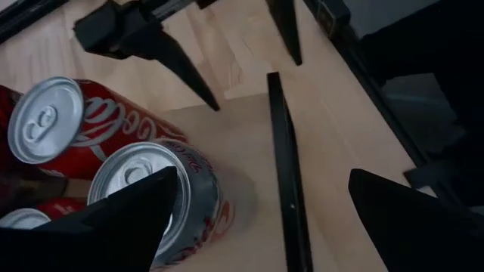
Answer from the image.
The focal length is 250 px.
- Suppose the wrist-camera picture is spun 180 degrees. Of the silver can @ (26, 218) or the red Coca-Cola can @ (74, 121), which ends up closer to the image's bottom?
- The red Coca-Cola can
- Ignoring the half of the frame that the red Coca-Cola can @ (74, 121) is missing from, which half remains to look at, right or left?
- Left
